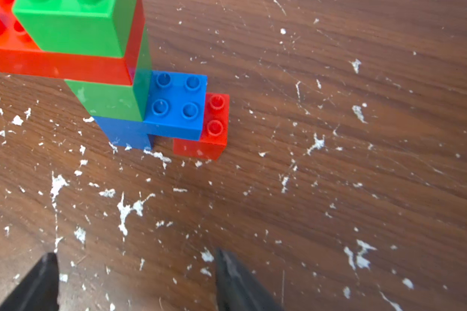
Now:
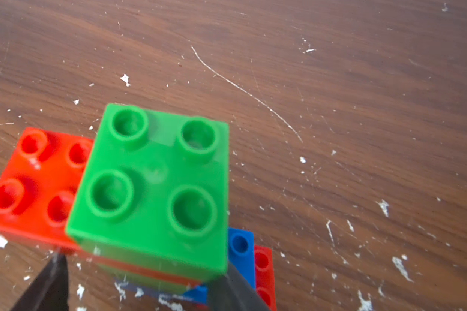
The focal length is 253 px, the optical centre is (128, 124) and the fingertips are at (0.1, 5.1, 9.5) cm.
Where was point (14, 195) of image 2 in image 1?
out of view
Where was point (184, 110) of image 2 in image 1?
out of view
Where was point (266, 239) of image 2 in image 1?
[238, 101]
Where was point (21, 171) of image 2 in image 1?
out of view
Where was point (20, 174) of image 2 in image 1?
out of view
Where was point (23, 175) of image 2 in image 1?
out of view
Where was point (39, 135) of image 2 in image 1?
out of view
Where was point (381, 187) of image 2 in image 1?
[358, 48]
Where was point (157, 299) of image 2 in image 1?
[142, 151]
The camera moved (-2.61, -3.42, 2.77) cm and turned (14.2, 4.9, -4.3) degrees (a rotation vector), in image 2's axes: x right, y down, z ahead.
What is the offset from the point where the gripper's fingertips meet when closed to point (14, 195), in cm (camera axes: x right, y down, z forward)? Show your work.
Same point in image 1: out of view, so can't triangulate
Depth by eye ≈ 7.5 cm
Right of the camera = (x − centre x) × depth ÷ focal length = (14 − 128) × 7.5 ÷ 253 = -3.4 cm
Down from the camera = (y − centre y) × depth ÷ focal length = (195 − 124) × 7.5 ÷ 253 = 2.1 cm
From the fingertips = (right, down, depth) − fingertips = (-3.4, 2.1, 7.5) − (0.1, 5.1, 9.5) = (-3.5, -3.0, -2.0) cm
Between the fingers? no
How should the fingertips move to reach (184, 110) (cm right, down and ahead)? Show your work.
Same point in image 1: out of view, so can't triangulate
Depth by eye ≈ 23.0 cm
Right of the camera = (x − centre x) × depth ÷ focal length = (184 − 128) × 23.0 ÷ 253 = 5.1 cm
Down from the camera = (y − centre y) × depth ÷ focal length = (110 − 124) × 23.0 ÷ 253 = -1.3 cm
From the fingertips = (right, down, depth) − fingertips = (5.1, -1.3, 23.0) − (0.1, 5.1, 9.5) = (5.0, -6.4, 13.5) cm
Between the fingers? no
